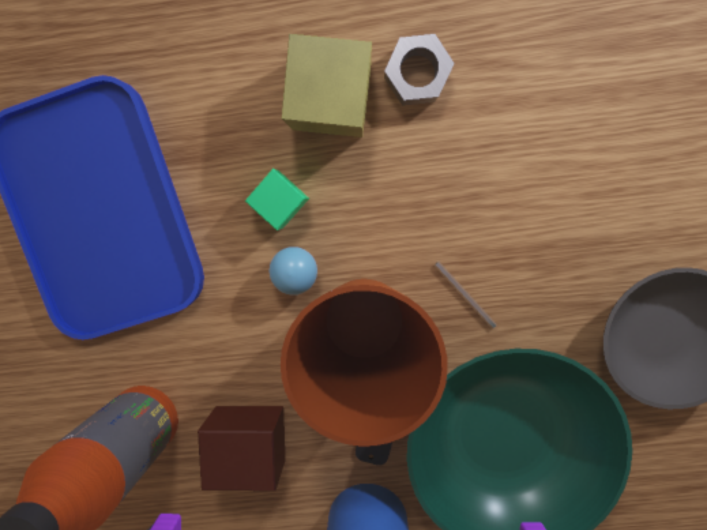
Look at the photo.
Of the cube at (277, 199) and the bottle at (83, 477), the one in front from the camera's view is the bottle.
The ball at (293, 270) appears at a camera distance of 35.5 cm.
Of the key at (375, 451) and the spot at pixel (305, 61), the one nearer the lens is the spot at pixel (305, 61).
The 3D distance between the ball at (293, 270) and the bottle at (83, 477) comes to 17.2 cm.
The vector from the cube at (277, 199) to the cup at (364, 364) has a length of 13.0 cm.
distance from the block at (241, 448) to the key at (375, 451) is roughly 10.3 cm
In this image, the depth of the block at (241, 448) is roughly 35.5 cm.
The 3D distance between the spot at pixel (254, 115) and the spot at pixel (34, 256) comes to 19.2 cm.
